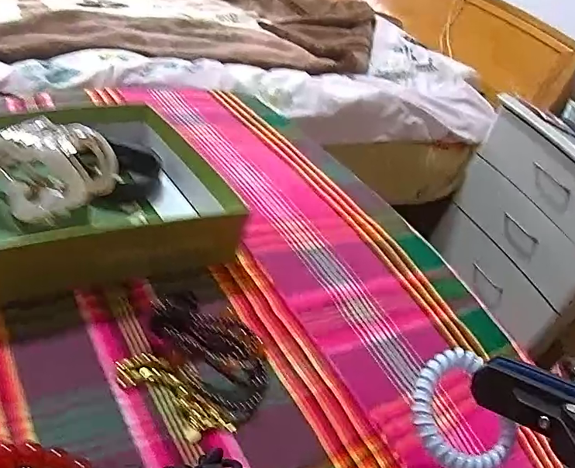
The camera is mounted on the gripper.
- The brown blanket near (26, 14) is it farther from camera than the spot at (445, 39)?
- Nope
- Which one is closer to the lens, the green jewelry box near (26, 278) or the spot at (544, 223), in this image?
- The green jewelry box near (26, 278)
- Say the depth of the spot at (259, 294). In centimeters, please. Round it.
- 26 cm
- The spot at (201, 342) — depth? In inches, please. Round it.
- 8 in
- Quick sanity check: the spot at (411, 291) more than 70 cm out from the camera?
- Nope
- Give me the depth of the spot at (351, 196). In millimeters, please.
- 397 mm
